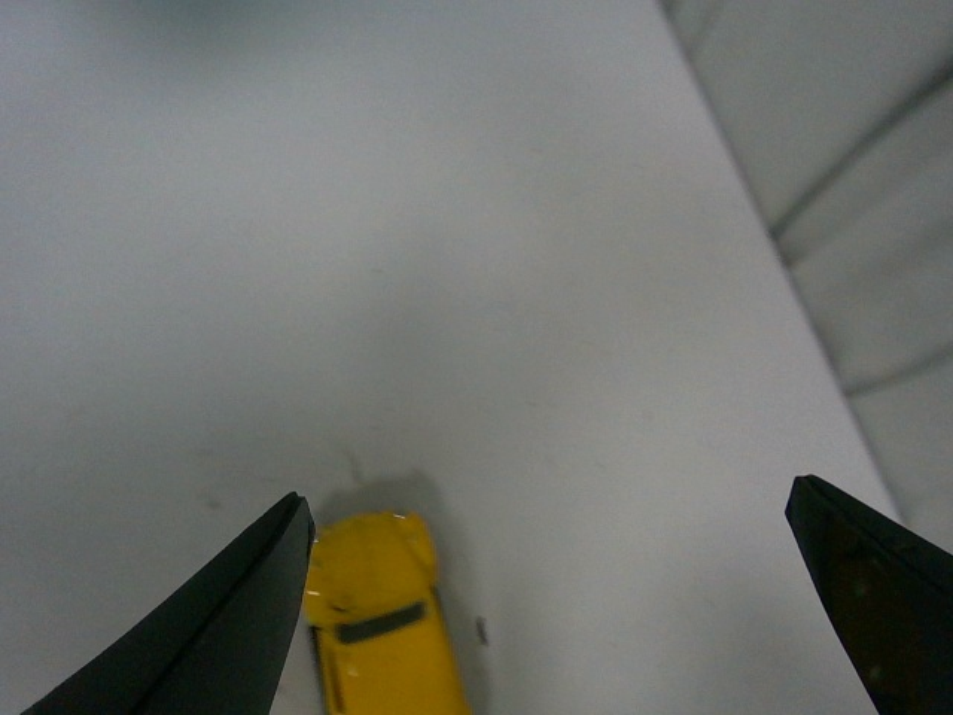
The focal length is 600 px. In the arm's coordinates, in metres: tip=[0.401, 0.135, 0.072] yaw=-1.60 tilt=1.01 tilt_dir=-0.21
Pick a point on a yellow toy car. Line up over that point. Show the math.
Yellow toy car: at (373, 607)
Where the gripper would land: (398, 577)
Error right in the image ≈ -0.009 m
Error up in the image ≈ -0.010 m
Image right, in the arm's axes = (cos(yaw), sin(yaw)) = (cos(-1.60), sin(-1.60)) = (-0.029, -1.000)
Image up, in the arm's axes = (-sin(yaw), cos(yaw)) = (1.000, -0.029)
Move = error right * image right + error up * image up = -0.009 * (-0.029, -1.000) + (-0.010) * (1.000, -0.029) = (-0.010, 0.009) m
Goal = tip + move = (0.401, 0.135) + (-0.010, 0.009) = (0.391, 0.144) m
Distance to move = sqrt((-0.010)^2 + 0.009^2) = 0.013 m
Lined up before moving (within 0.02 m)? 0.013 < 0.02, so yes
